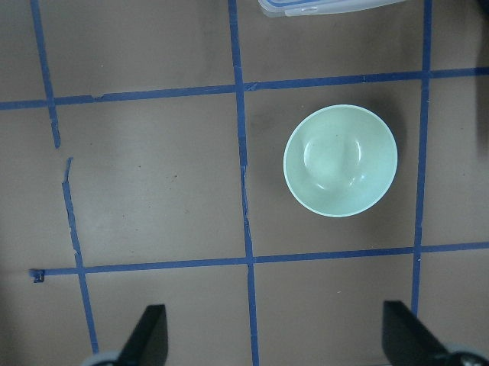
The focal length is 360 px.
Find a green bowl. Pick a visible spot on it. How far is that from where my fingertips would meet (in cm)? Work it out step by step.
Where the fingertips would meet: at (272, 310), depth ≈ 16.0 cm
Green bowl: at (340, 155), depth ≈ 47.1 cm
Forward = object depth - fingertip depth = 47.1 - 16.0 = 31.1 cm
Right of the fingertips ≈ 11.3 cm
Down from the fingertips ≈ -9.4 cm
Total distance = √(forward² + right² + down²) = √(31.1² + 11.3² + (-9.4)²) = 34.4 cm
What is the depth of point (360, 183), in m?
0.462
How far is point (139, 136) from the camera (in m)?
0.470
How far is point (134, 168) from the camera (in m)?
0.479
